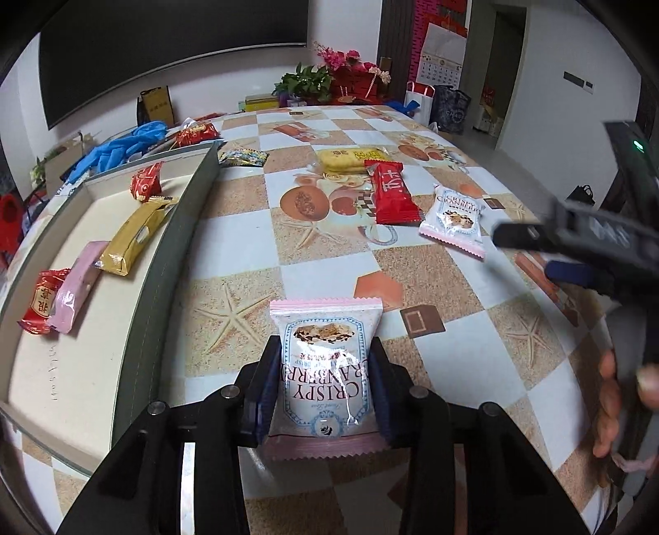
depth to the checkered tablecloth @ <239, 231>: 181 mm.
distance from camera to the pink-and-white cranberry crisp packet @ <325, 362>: 101 mm.
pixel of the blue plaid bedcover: Not in view.
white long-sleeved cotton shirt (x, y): No white long-sleeved cotton shirt in this image.
